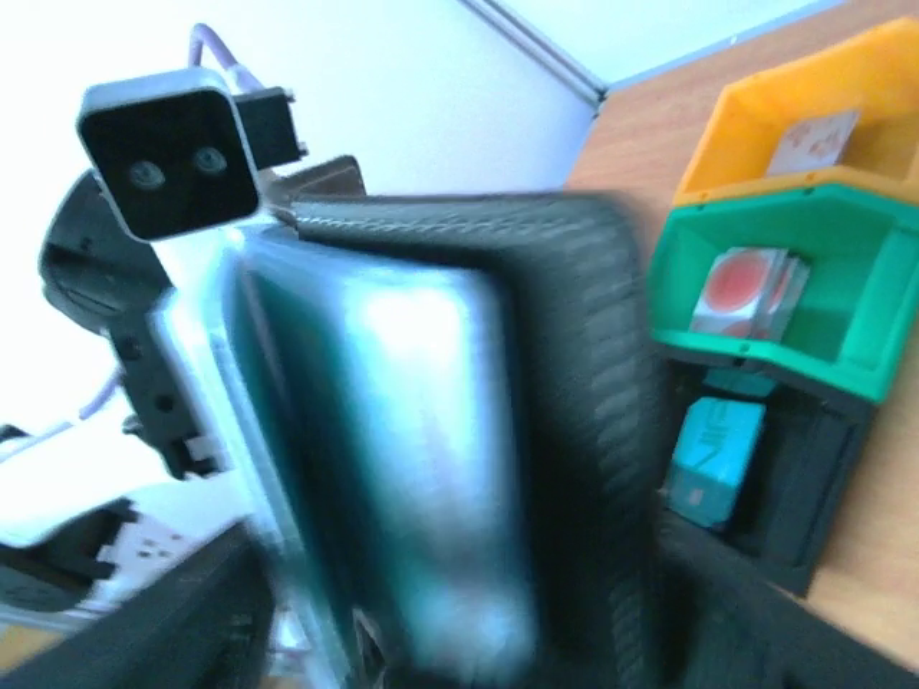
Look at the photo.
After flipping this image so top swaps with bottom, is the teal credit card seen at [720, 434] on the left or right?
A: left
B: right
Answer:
B
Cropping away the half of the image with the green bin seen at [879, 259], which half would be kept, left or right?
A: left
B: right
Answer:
A
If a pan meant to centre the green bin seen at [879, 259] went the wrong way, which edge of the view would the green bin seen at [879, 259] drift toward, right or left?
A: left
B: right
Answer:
B
